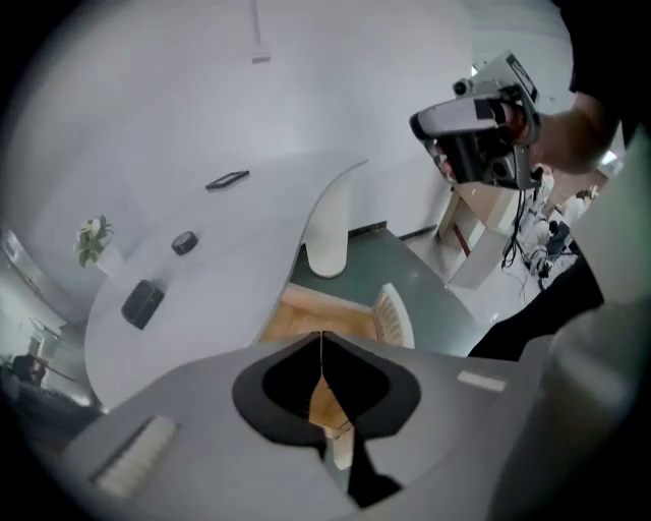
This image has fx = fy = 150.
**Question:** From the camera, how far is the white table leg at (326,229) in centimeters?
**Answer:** Looks like 85.7 cm.

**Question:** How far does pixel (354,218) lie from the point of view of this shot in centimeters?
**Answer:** Its depth is about 129.0 cm.

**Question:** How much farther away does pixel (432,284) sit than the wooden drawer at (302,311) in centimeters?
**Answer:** It's 63.4 cm farther away.

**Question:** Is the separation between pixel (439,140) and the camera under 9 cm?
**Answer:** No.

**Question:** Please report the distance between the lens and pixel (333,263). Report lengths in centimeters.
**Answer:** Estimated at 105.1 cm.

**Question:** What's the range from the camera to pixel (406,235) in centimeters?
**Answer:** Around 171.4 cm.

